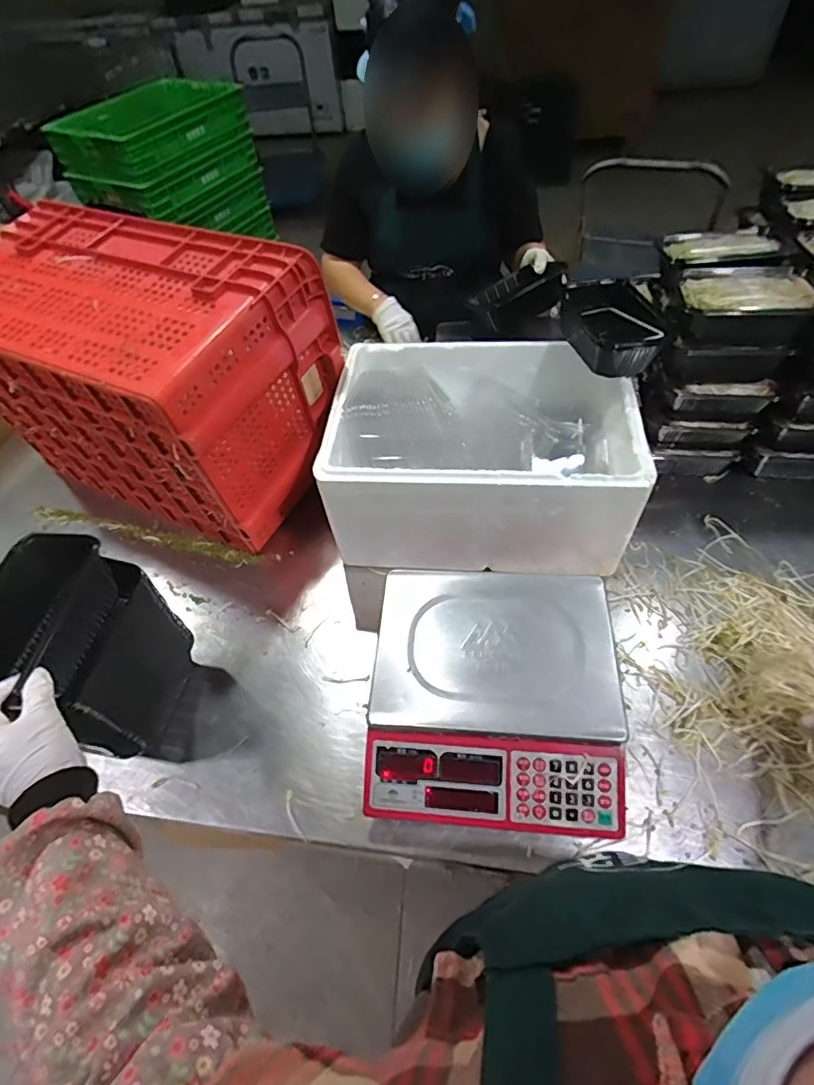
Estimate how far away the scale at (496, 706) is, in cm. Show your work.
Endpoints: (498, 574), (498, 831)
Physical span ≈ 33.2 cm
Apparent span = 831 − 574 = 257 px
Focal length ≈ 520 px
Depth = focal length × physical span / apparent span = 520 × 33.2 / 257 = 67.2 cm
